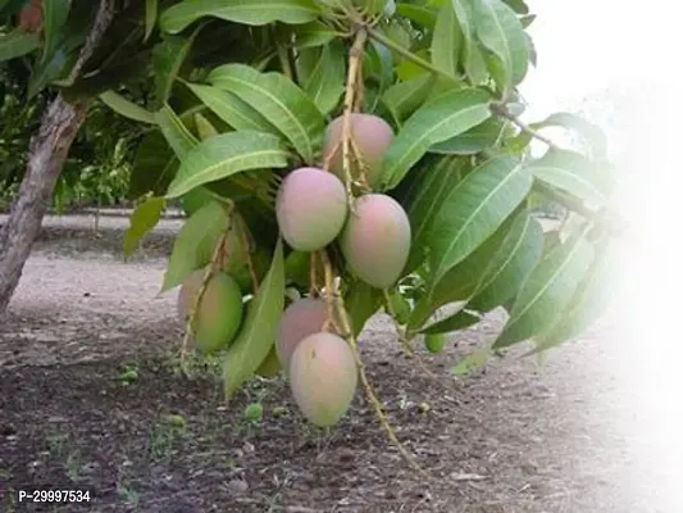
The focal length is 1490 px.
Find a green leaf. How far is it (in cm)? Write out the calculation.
Pixel: (256, 327)
Opposite edges: (228, 396), (281, 239)
Apparent size = √((281 − 228)² + (396 − 239)²) = 166 px
Physical size ≈ 19.9 cm
Distance = focal length × physical size / apparent size = 1490 × 19.9 / 166 = 178.6 cm
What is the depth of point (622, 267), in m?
1.661
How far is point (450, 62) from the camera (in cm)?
185.8
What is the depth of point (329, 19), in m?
1.841
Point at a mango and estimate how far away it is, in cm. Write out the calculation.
Pixel: (323, 377)
Opposite edges: (322, 332), (324, 426)
Apparent size = √((324 − 322)² + (426 − 332)²) = 94 px
Physical size ≈ 10.3 cm
Distance = focal length × physical size / apparent size = 1490 × 10.3 / 94 = 163.3 cm
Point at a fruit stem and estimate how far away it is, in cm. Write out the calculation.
Pixel: (362, 366)
Opposite edges: (320, 253), (426, 476)
Apparent size = √((426 − 320)² + (476 − 253)²) = 247 px
Physical size ≈ 27.3 cm
Distance = focal length × physical size / apparent size = 1490 × 27.3 / 247 = 164.7 cm
